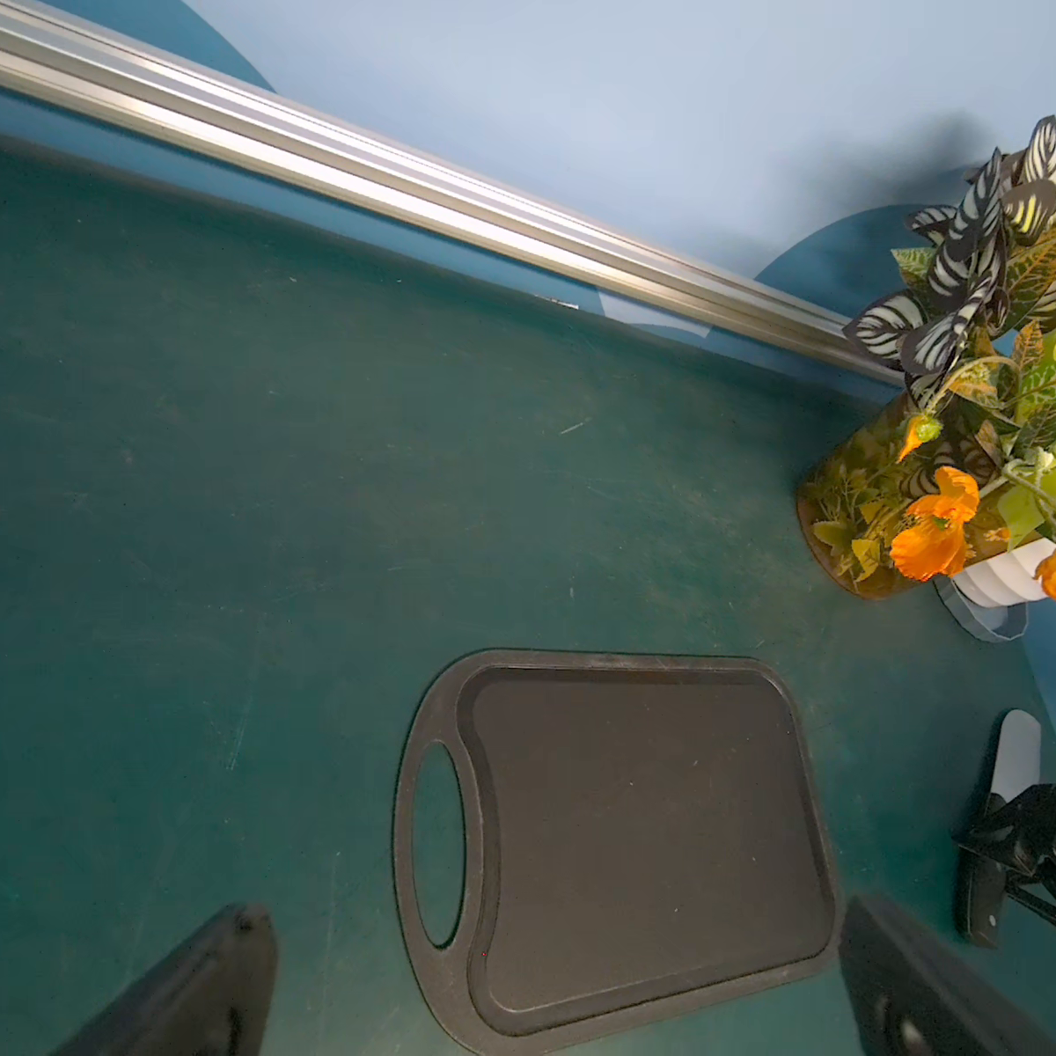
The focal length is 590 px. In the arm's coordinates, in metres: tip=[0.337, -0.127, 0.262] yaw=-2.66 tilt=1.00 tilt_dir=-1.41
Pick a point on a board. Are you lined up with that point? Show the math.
Board: at (640, 822)
Where the gripper would land if lowered straight down: (346, 876)
Error right in the picture ≈ 0.173 m
Error up in the picture ≈ 0.027 m
Picture right, in the arm's axes = (cos(yaw), sin(yaw)) = (cos(-2.66), sin(-2.66)) = (-0.886, -0.463)
Picture up, in the arm's axes = (-sin(yaw), cos(yaw)) = (0.463, -0.886)
Move = error right × picture right + error up × picture up = 0.173 × (-0.886, -0.463) + 0.027 × (0.463, -0.886) = (-0.141, -0.104) m
New position = tip + move = (0.337, -0.127) + (-0.141, -0.104) = (0.196, -0.231) m
Length of the move = √((-0.141)² + (-0.104)²) = 0.175 m
Lined up (within 0.02 m)? 0.175 ≥ 0.02, so no
